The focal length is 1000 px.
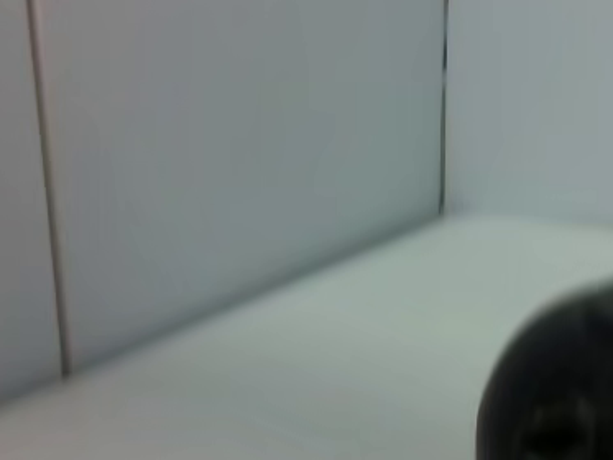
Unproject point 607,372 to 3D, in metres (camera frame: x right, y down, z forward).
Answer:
(0.077, 0.037, 0.255)

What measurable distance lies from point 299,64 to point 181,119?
108 mm

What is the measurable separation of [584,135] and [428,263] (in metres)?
0.159

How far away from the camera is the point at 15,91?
0.438 m

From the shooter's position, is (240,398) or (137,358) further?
(137,358)

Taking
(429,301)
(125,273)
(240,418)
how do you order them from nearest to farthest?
(240,418) < (125,273) < (429,301)

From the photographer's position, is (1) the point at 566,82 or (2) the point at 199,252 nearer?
(2) the point at 199,252

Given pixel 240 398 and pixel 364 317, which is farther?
pixel 364 317

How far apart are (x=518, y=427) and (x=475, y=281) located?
34.2cm

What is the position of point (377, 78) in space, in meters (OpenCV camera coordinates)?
(0.047, -0.102, 0.676)

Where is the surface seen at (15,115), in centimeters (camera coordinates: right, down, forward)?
(-12.5, -4.9, 43.9)

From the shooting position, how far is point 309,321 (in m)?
0.550

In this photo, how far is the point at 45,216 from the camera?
45.9cm

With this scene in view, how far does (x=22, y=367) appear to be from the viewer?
46.0 cm

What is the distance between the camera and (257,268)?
1.947 feet

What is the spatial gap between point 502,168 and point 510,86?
0.062m

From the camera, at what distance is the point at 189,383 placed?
0.470 meters

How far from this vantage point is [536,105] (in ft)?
2.390

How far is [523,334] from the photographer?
0.971 feet

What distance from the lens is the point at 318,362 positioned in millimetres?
492

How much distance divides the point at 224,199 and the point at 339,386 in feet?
0.486

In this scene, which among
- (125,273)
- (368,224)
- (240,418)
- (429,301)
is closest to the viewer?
(240,418)

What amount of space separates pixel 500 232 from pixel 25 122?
39.2cm
